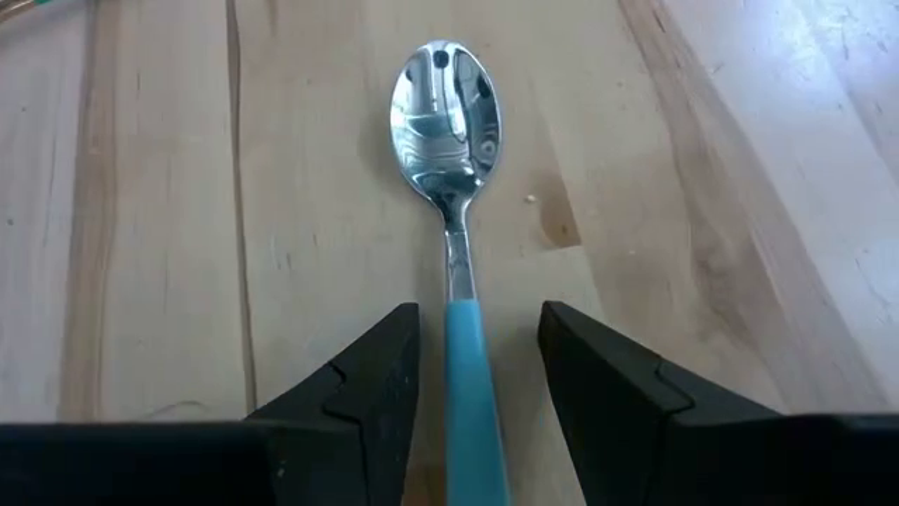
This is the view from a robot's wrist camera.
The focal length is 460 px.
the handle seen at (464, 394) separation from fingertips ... 0.8 in
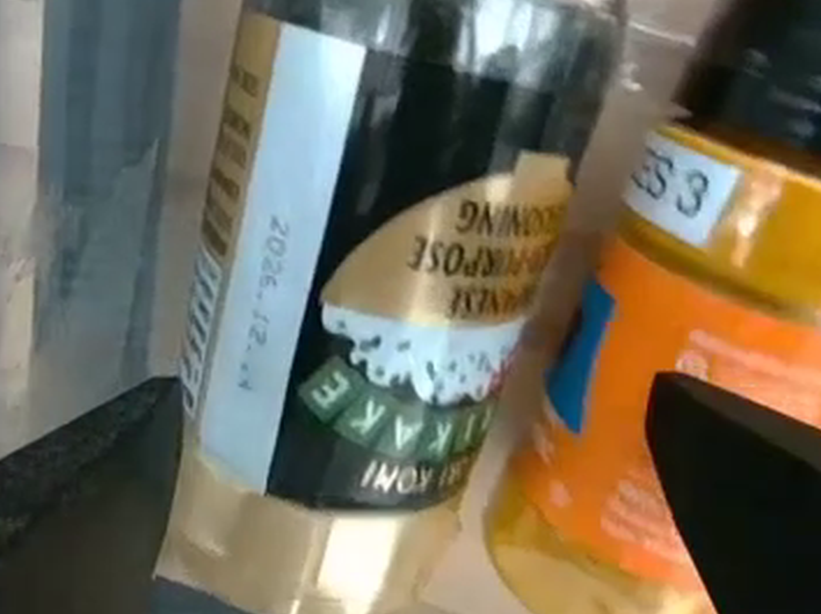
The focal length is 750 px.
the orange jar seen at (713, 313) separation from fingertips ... 1.8 in
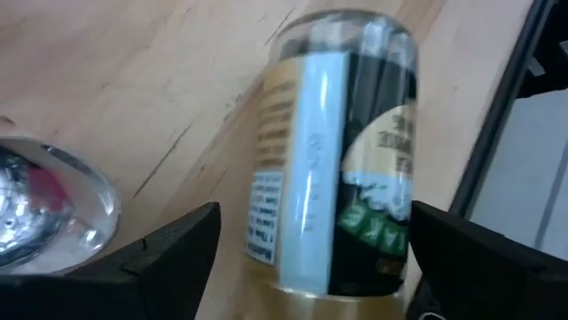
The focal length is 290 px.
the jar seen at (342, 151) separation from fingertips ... 1.5 in
